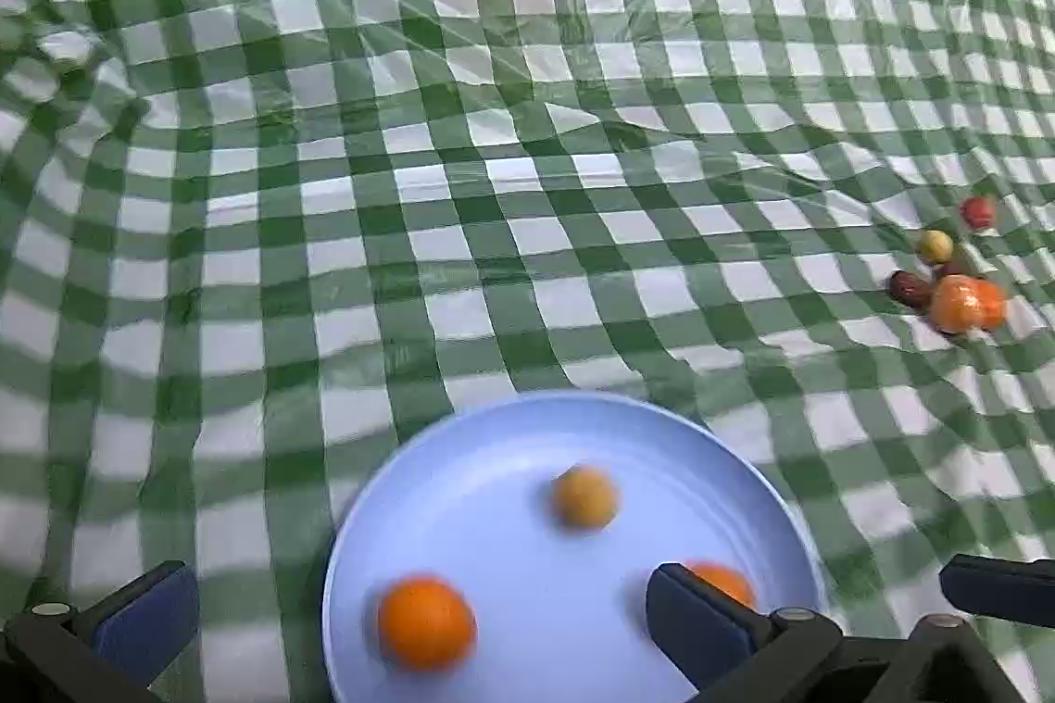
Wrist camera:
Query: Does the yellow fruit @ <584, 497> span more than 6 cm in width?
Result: no
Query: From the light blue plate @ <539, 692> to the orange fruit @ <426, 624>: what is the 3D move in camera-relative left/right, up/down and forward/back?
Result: 4.3 cm to the left, 3.2 cm up and 0.9 cm back
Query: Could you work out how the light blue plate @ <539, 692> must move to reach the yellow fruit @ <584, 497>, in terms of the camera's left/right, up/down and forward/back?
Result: 2.3 cm to the right, 7.1 cm up and 3.8 cm forward
